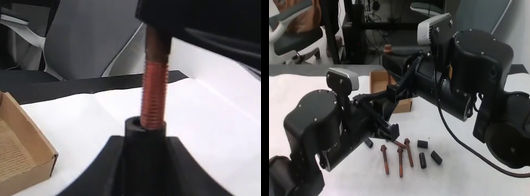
From where this photo was taken, how far away is the cardboard box at column 17, row 182 (cm)? Use a full sentence.
Answer: By my estimate, the cardboard box at column 17, row 182 is 32.0 cm from the camera.
Please tell me the depth of the upright sleeve at column 142, row 178 as seen from the camera. Report lengths in cm. Use a full sentence.
Answer: The distance from the camera to the upright sleeve at column 142, row 178 comes out to 10.9 cm.
Can you measure the bolt at column 154, row 93 to the upright sleeve at column 142, row 178 (cm)? Use a full sentence.
Answer: The 3D distance between the bolt at column 154, row 93 and the upright sleeve at column 142, row 178 comes to 3.6 cm.
